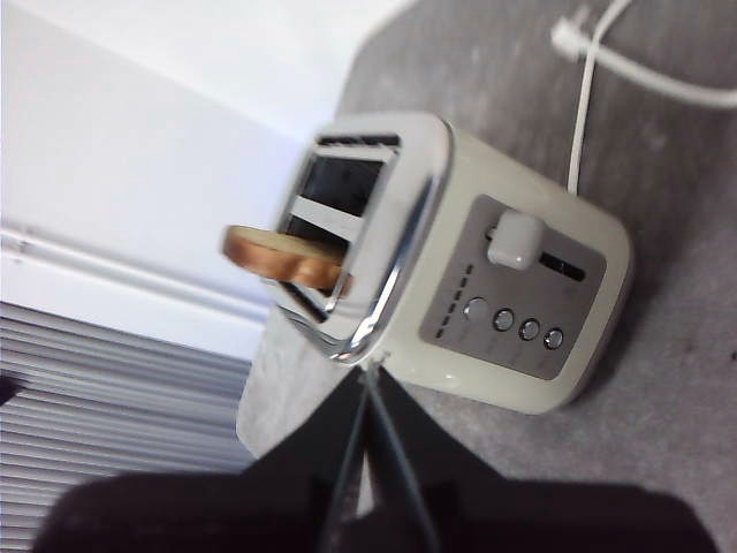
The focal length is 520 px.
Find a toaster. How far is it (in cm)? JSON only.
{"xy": [481, 285], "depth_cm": 27.7}
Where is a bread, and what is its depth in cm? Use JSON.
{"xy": [270, 254], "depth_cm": 31.5}
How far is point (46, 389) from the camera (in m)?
1.311
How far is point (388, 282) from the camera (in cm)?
26.3
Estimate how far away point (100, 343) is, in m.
1.348
